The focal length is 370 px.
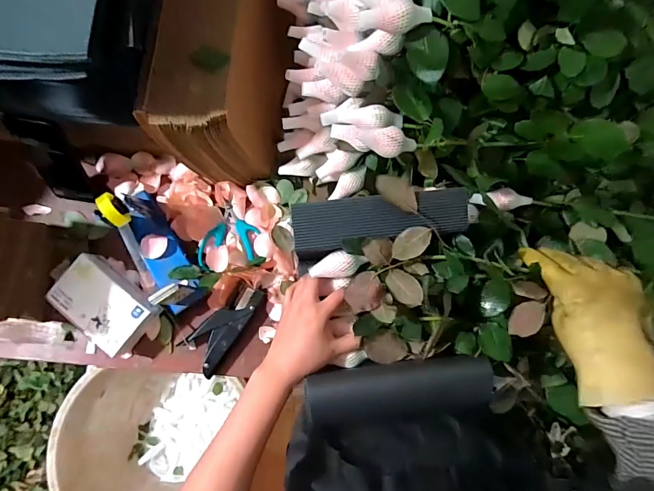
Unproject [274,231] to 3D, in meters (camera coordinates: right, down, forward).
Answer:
(-0.087, -0.023, 0.605)

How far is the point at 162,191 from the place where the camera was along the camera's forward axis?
629mm

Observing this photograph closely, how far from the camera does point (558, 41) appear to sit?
1.374ft

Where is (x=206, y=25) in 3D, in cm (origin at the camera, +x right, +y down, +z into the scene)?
(-15.4, -28.1, 46.8)

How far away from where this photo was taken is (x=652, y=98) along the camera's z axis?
472mm

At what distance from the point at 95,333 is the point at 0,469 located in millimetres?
1367

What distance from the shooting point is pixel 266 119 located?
617mm

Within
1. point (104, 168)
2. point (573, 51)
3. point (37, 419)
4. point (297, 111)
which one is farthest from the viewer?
point (37, 419)

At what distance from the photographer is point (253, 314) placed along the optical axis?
0.604m

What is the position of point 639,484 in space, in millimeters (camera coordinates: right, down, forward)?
(266, 203, 311)

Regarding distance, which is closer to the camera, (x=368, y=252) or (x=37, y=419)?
(x=368, y=252)

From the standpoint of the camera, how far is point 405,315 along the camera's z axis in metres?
0.474

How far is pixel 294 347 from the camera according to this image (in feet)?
1.446

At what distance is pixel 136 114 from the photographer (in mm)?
436

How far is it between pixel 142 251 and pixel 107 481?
39.95 inches

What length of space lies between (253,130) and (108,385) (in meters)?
1.045

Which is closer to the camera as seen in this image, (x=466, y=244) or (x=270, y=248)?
(x=466, y=244)

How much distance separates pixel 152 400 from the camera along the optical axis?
132.6cm

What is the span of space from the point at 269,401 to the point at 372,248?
0.212 m

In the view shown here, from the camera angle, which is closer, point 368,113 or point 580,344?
point 580,344

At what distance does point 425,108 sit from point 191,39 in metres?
0.305

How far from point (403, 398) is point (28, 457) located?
61.52 inches

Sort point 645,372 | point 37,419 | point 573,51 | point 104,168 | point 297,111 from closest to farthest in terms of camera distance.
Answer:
point 645,372
point 573,51
point 297,111
point 104,168
point 37,419
